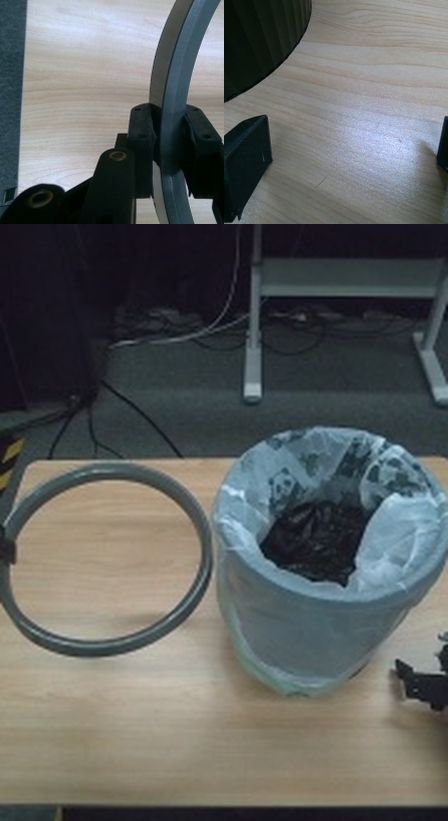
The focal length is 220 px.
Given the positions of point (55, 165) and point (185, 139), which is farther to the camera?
point (55, 165)

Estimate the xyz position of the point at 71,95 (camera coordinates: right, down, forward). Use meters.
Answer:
(-0.052, -0.021, 0.300)

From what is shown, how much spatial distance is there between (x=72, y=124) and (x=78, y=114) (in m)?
0.017

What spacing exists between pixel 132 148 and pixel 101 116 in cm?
22.7

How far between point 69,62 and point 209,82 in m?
0.203

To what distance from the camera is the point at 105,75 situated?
0.302m

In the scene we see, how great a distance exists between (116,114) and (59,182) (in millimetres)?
117

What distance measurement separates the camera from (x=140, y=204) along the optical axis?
30.6 centimetres

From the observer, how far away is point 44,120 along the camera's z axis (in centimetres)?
29.9

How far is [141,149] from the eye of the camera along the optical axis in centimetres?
7.6

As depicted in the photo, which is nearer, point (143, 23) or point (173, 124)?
point (173, 124)

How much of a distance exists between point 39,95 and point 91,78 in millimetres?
70

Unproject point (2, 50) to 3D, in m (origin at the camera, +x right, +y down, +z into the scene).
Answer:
(-0.416, -0.236, 0.902)

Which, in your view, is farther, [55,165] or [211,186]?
[55,165]

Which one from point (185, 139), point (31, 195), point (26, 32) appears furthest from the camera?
point (26, 32)

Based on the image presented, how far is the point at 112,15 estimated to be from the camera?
303mm

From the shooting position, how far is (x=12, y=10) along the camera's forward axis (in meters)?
0.901

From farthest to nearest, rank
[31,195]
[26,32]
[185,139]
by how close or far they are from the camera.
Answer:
[26,32] → [185,139] → [31,195]

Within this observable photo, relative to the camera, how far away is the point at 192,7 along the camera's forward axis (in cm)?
7.7

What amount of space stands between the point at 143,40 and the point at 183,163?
0.821 feet

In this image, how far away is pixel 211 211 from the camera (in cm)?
31.2

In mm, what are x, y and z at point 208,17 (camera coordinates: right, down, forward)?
(37, -37, 80)

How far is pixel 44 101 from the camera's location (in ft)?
0.979
